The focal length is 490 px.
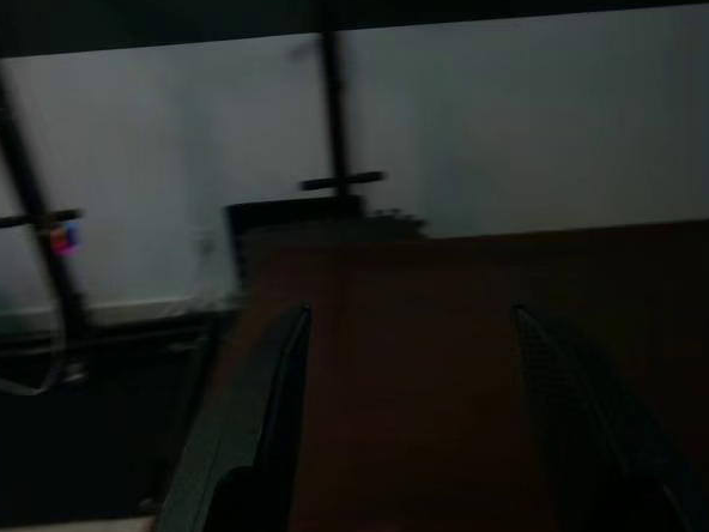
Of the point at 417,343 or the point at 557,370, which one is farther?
the point at 417,343

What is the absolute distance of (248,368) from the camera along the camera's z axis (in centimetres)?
8.5

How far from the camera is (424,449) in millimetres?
303

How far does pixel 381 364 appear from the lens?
392 millimetres

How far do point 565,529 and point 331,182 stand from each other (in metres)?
1.258

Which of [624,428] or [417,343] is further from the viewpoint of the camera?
[417,343]

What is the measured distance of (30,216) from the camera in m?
1.239

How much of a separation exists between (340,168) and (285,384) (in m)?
1.236

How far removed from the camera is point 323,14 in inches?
45.21

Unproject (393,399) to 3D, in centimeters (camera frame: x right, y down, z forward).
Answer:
(2.9, 9.6, 35.1)

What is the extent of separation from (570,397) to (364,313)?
39.3 cm

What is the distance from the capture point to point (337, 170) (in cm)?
129.1

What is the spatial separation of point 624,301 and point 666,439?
1.438 ft

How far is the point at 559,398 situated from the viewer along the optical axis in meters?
0.085

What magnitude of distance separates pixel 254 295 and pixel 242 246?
0.863 metres

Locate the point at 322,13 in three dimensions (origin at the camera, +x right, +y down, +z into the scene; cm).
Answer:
(-7.4, -60.3, 114.7)

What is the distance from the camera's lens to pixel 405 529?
0.254 m

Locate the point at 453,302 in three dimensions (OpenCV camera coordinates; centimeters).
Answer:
(9.8, 3.5, 47.5)

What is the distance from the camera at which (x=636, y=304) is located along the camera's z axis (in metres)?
0.449

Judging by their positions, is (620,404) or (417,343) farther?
(417,343)
